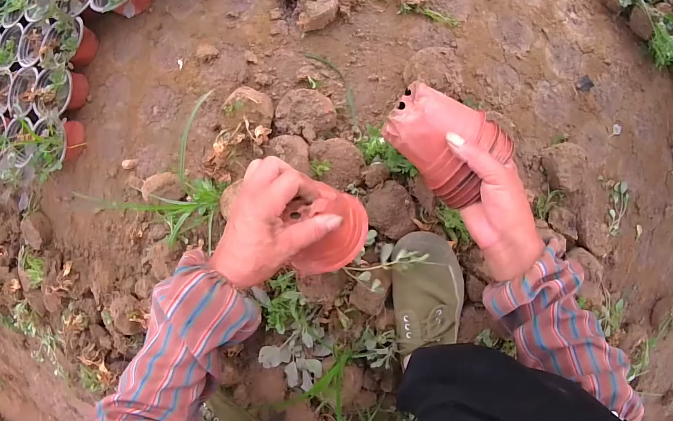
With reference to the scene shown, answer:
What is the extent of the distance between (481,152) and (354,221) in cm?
14.7

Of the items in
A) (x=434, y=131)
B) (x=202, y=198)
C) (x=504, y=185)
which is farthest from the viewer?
(x=202, y=198)

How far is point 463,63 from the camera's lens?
451 millimetres

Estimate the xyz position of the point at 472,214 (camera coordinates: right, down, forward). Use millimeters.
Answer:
(127, 0, 319)

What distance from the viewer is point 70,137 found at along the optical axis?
463mm

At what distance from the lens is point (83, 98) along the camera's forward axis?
1.610ft

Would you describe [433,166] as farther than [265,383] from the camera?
No

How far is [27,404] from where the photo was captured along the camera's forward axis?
712 millimetres

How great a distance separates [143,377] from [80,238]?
437mm

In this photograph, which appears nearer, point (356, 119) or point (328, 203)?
point (328, 203)

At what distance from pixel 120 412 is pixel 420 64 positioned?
50.2 cm

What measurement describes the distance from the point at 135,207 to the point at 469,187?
49.9cm

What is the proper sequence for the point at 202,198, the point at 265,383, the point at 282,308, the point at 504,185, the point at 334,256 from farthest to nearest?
the point at 265,383
the point at 282,308
the point at 202,198
the point at 334,256
the point at 504,185

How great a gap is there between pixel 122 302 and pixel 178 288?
336 millimetres

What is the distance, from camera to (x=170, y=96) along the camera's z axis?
0.495m

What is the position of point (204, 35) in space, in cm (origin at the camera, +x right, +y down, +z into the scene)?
(-18.6, -27.1, 46.7)

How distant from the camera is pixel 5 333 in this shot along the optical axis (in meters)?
0.645

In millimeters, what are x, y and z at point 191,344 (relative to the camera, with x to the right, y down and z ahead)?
(-122, 111, 269)

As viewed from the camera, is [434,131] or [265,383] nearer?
[434,131]

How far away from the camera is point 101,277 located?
51.8 cm

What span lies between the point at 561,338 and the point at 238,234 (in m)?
0.299

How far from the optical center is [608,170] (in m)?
0.458

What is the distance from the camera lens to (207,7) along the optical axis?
0.463 m
